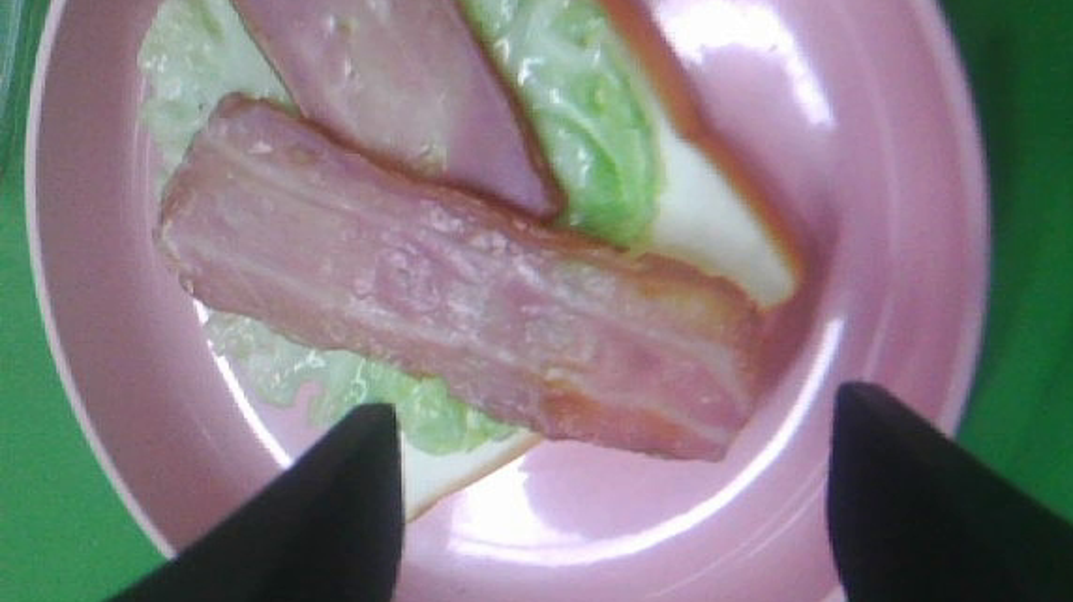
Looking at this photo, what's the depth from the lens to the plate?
about 8.5 inches
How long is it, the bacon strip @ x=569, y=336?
about 5.2 inches
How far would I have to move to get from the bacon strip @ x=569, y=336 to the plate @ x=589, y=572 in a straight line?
about 2.5 inches
